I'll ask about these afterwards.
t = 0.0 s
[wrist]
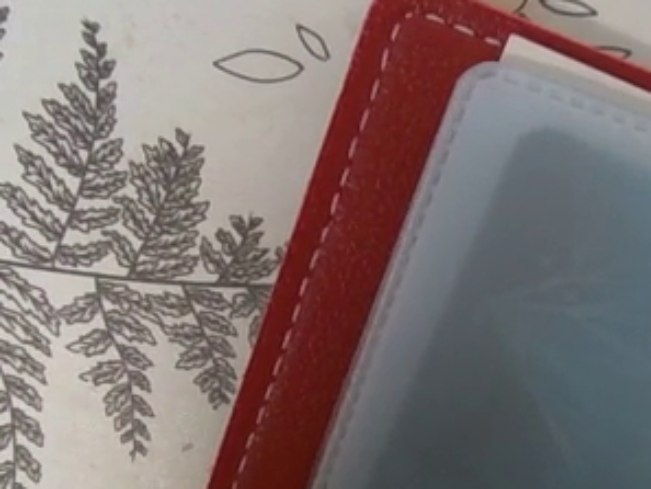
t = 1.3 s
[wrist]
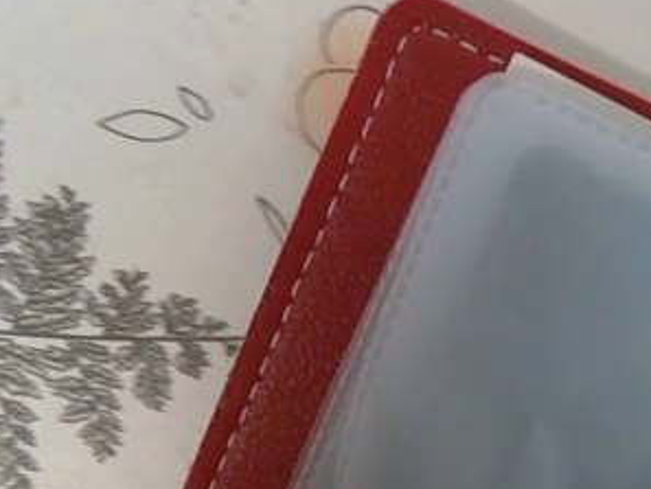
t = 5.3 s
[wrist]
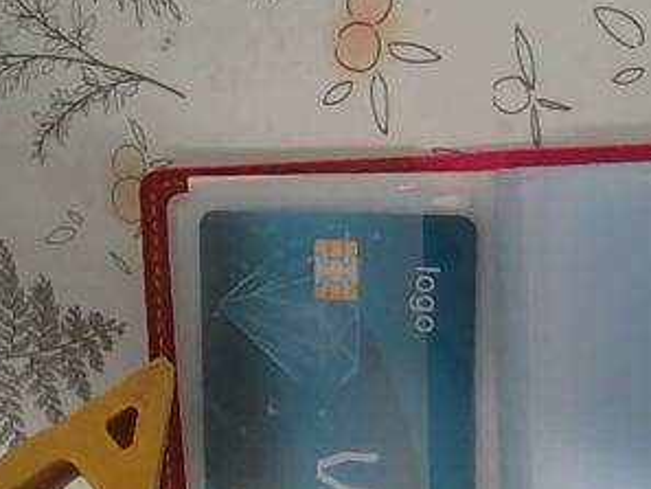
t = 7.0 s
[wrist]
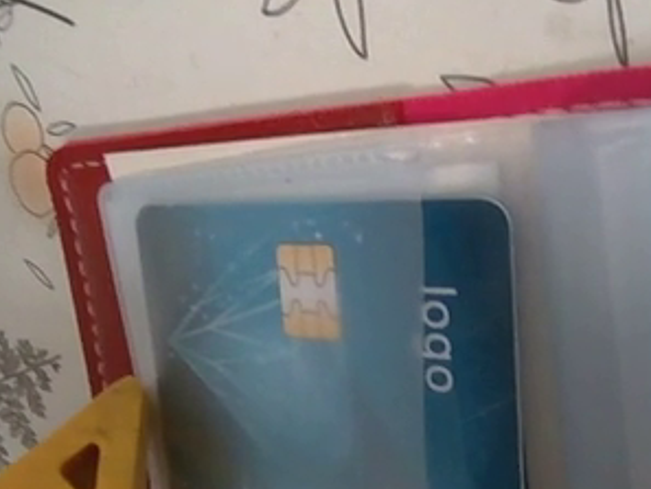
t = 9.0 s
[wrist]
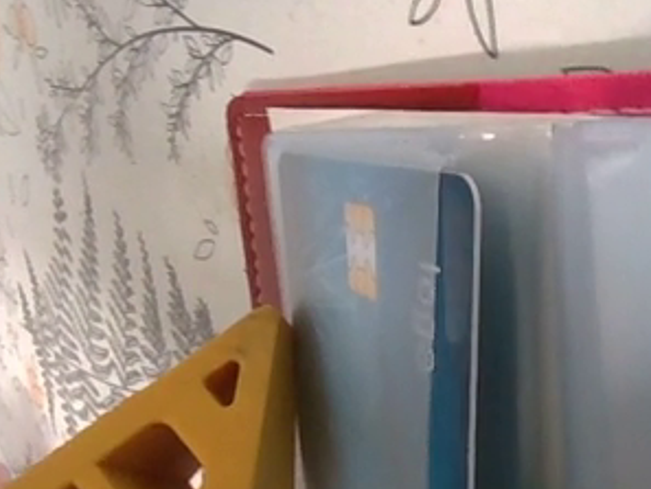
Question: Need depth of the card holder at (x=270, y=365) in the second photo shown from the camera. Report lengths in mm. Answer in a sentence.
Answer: Relative to the camera, the card holder at (x=270, y=365) in the second photo shown sits at a depth of 98 millimeters.

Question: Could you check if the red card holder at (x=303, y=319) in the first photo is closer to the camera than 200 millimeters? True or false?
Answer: true

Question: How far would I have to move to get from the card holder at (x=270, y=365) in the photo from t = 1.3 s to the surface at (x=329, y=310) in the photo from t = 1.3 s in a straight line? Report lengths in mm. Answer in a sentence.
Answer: The distance from the card holder at (x=270, y=365) in the photo from t = 1.3 s to the surface at (x=329, y=310) in the photo from t = 1.3 s is 9 millimeters.

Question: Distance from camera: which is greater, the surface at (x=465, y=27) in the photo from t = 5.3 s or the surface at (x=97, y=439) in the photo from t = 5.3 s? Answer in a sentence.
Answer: Between the surface at (x=465, y=27) in the photo from t = 5.3 s and the surface at (x=97, y=439) in the photo from t = 5.3 s, the greater distance from the camera belongs to the surface at (x=465, y=27) in the photo from t = 5.3 s.

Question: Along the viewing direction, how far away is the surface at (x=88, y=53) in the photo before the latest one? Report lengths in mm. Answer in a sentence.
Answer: The range from the camera to the surface at (x=88, y=53) in the photo before the latest one is 123 millimeters.

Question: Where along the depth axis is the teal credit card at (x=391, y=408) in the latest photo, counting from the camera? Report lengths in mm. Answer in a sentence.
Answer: Judging by eye, the teal credit card at (x=391, y=408) in the latest photo is 102 millimeters from the camera.

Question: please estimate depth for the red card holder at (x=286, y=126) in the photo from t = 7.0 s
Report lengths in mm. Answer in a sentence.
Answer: Judging by eye, the red card holder at (x=286, y=126) in the photo from t = 7.0 s is 105 millimeters from the camera.

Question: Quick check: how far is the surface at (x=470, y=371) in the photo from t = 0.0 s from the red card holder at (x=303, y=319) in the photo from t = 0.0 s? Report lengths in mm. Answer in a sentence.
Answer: Measured point to point, the surface at (x=470, y=371) in the photo from t = 0.0 s and the red card holder at (x=303, y=319) in the photo from t = 0.0 s are 20 millimeters apart.

